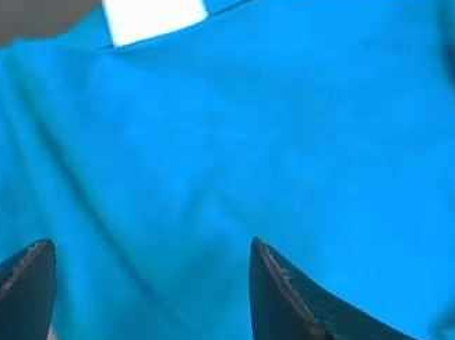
is the cloth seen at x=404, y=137 on the gripper's right side
Return JSON.
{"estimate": true}

Check the distance from my fingertips to the small white label. Answer in cm. Return JSON.
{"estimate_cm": 7.3}

The cloth: still ahead of the fingertips after they advance 2 centimeters in the direction they face? Return JSON.
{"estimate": true}

